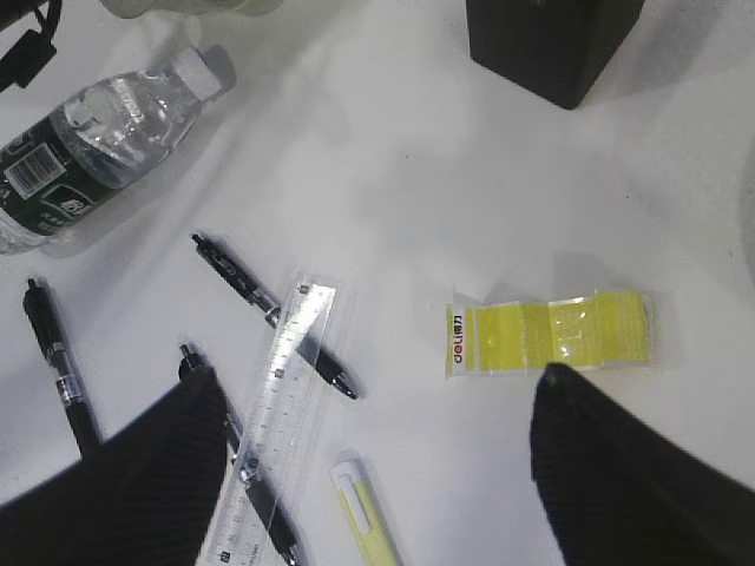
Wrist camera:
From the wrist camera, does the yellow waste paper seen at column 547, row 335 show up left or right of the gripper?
Right
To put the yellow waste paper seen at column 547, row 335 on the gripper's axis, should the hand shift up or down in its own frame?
Down
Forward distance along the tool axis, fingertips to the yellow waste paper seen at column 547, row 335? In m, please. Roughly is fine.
About 0.17 m
